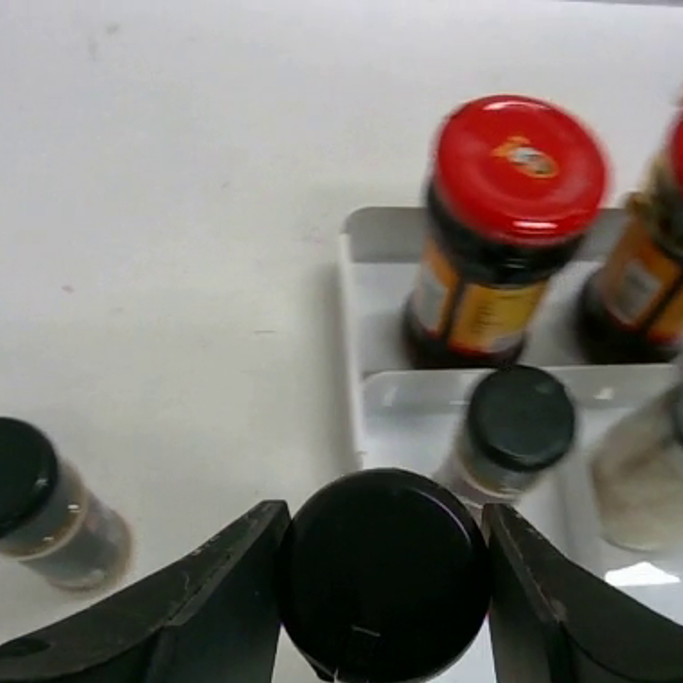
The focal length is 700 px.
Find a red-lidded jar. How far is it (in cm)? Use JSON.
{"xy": [518, 180], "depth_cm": 24.8}
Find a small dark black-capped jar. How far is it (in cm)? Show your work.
Pixel: (518, 430)
Endpoints: (467, 404), (544, 470)
Span in the image = sqrt((544 - 467)**2 + (470 - 404)**2) = 101 px
Real span ~ 3.4 cm
Depth = focal length * real span / span in the image = 700 * 3.4 / 101 = 23.6 cm
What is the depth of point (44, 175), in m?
0.391
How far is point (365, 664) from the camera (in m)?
0.129
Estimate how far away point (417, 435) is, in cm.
34.9
